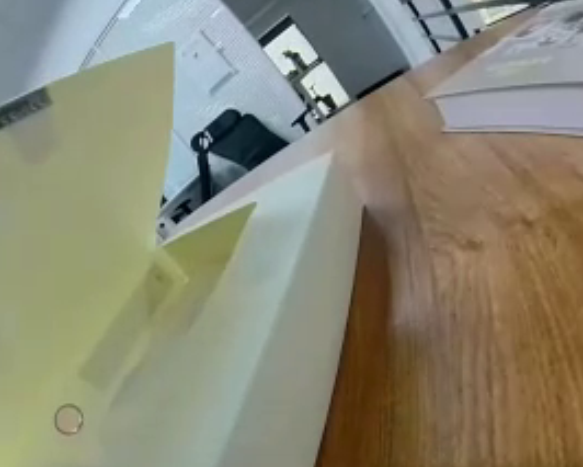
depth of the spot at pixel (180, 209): 3.01 metres
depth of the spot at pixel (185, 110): 2.96 metres
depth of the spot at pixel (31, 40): 2.65 metres
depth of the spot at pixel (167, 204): 2.55 metres
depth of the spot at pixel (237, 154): 2.68 metres
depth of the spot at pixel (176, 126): 3.04 metres
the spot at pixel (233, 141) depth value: 2.73 metres
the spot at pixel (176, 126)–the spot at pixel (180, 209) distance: 0.80 metres
